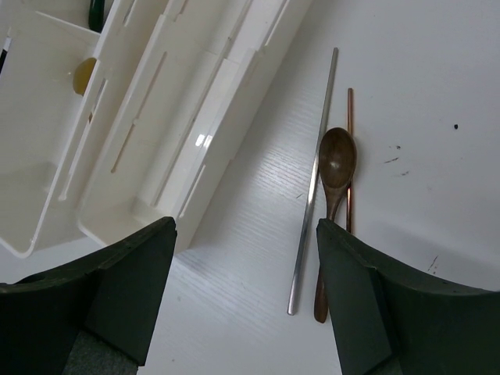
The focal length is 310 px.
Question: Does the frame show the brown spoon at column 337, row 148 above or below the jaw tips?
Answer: above

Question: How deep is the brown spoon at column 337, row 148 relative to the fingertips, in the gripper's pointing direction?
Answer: 9.8 centimeters

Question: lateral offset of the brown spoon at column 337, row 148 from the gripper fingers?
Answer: right: 6.9 centimeters

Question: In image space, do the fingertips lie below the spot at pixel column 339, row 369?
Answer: no

